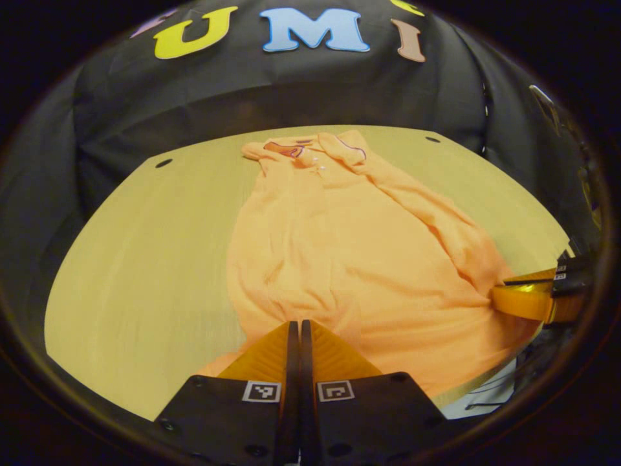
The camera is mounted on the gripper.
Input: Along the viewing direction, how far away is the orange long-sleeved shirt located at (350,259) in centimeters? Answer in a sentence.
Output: It's 20.6 centimetres away.
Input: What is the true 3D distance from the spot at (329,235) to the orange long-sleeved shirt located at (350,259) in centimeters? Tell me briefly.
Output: ~4.2 centimetres
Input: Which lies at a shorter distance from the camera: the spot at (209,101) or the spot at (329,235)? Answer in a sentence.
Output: I'd say the spot at (329,235).
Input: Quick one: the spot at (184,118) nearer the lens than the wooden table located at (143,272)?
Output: no
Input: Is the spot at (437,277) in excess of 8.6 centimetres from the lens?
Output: yes
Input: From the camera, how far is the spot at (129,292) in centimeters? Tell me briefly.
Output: Somewhere near 16.9 centimetres.
